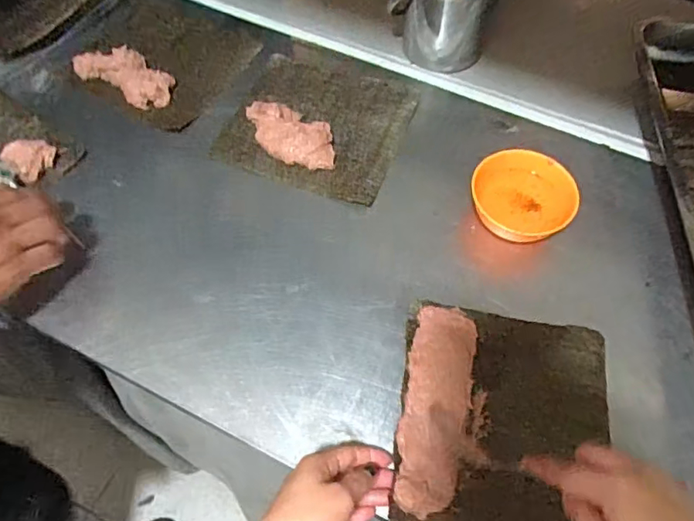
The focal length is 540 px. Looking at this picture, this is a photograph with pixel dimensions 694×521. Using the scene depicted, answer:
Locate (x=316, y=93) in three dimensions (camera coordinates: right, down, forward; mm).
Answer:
(-38, -211, 683)

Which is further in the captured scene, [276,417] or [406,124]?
[406,124]

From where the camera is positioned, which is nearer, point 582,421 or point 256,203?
point 582,421

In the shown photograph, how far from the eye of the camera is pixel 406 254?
564mm

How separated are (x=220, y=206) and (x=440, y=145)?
0.863 ft

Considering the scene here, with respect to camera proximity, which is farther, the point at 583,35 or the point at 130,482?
the point at 130,482

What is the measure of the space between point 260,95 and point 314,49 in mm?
102

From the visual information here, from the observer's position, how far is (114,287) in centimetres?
54.6

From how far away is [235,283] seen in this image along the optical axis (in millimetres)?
553

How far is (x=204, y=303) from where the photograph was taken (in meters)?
0.542

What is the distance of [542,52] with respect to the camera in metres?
0.706

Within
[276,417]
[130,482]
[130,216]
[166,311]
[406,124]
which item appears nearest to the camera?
[276,417]

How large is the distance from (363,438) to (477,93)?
44.2 cm

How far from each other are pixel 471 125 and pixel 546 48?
0.536 ft

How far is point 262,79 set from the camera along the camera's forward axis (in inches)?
27.56

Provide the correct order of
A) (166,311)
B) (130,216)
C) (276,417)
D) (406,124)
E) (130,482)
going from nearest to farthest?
(276,417) < (166,311) < (130,216) < (406,124) < (130,482)

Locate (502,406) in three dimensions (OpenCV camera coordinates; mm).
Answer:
(140, 131, 487)

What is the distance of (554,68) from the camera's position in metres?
0.712

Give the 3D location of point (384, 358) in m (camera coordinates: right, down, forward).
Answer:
(0.035, 0.092, 0.510)

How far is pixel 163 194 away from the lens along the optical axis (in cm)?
60.6

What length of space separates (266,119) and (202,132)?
8.5cm

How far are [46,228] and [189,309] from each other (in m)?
0.148

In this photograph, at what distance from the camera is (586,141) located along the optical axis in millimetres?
656
